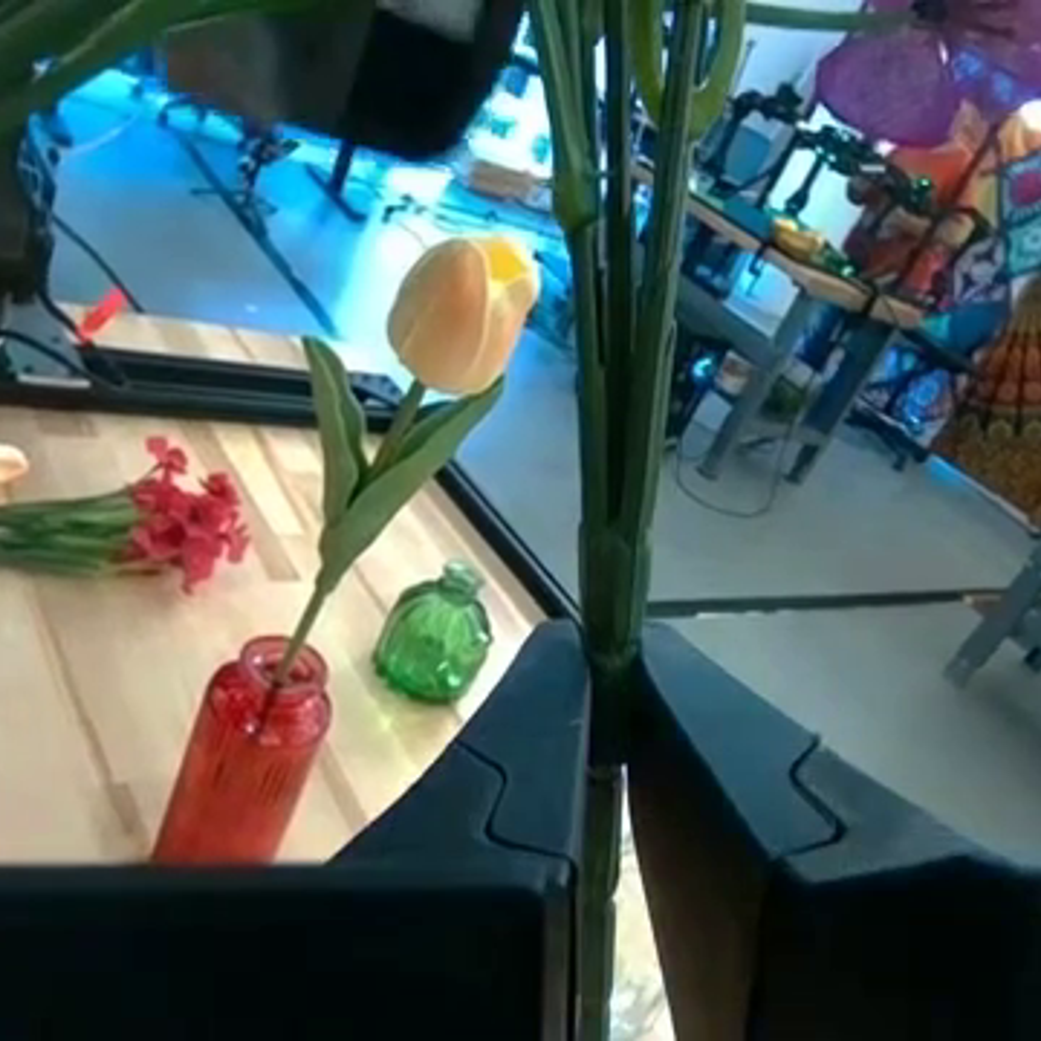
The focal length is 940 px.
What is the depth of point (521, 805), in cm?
6.4
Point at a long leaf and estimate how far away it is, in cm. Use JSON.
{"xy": [336, 406], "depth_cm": 26.7}
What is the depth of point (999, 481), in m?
4.813
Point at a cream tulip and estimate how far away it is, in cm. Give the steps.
Pixel: (469, 284)
Edge pixels: (427, 382), (494, 235)
Size in the image = sqrt((494 - 427)^2 + (382 - 235)^2) = 162 px
Real size ≈ 4.1 cm
Depth = focal length * real size / size in the image = 940 * 4.1 / 162 = 23.8 cm
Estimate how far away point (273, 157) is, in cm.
458.6
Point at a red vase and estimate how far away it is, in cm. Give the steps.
Pixel: (258, 733)
Edge pixels: (189, 739), (306, 780)
Size in the image = sqrt((306 - 189)^2 + (780 - 739)^2) = 124 px
Real size ≈ 4.9 cm
Depth = focal length * real size / size in the image = 940 * 4.9 / 124 = 37.1 cm
